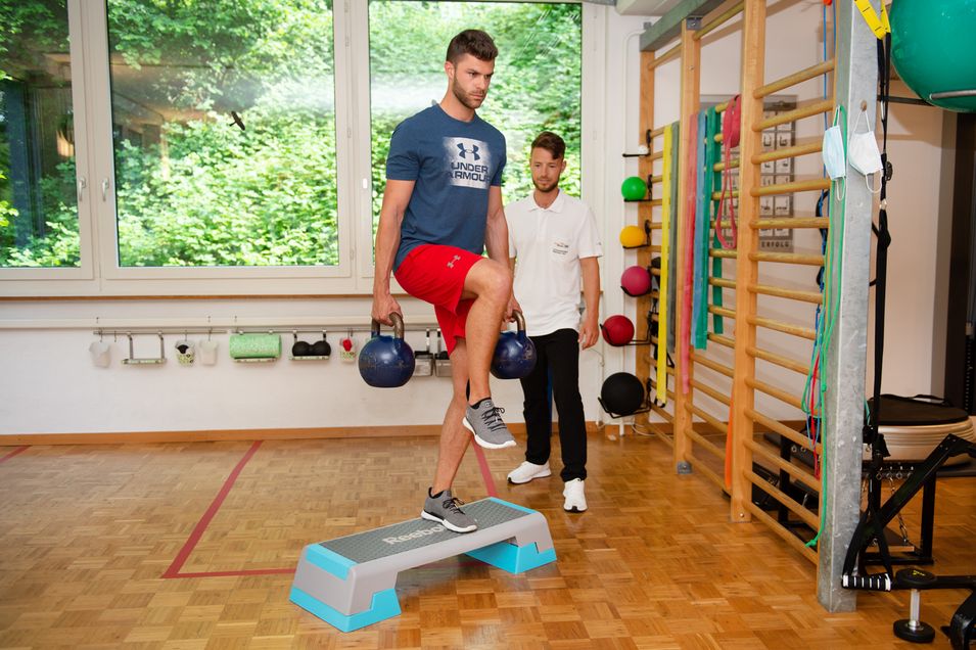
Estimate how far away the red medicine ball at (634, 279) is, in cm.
490.6
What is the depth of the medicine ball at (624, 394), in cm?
469.9
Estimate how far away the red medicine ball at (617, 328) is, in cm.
484.0
